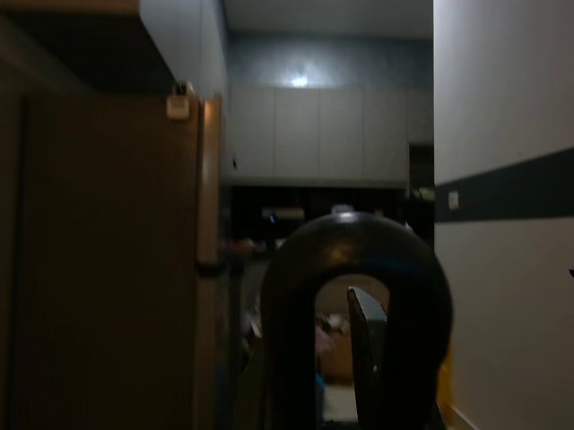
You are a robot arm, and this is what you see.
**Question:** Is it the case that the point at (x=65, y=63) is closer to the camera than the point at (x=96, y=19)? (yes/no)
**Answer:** No

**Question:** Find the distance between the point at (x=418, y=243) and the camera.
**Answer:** The point at (x=418, y=243) is at a depth of 6.0 centimetres.

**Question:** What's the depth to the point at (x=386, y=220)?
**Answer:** Seen from the camera, the point at (x=386, y=220) lies at a depth of 6.1 centimetres.

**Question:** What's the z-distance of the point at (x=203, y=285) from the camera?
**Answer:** Relative to the camera, the point at (x=203, y=285) sits at a depth of 98.3 centimetres.

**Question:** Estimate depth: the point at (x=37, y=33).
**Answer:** Relative to the camera, the point at (x=37, y=33) sits at a depth of 96.8 centimetres.

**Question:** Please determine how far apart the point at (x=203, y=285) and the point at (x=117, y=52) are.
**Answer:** In the real scene, the point at (x=203, y=285) and the point at (x=117, y=52) are separated by 72.5 centimetres, point to point.

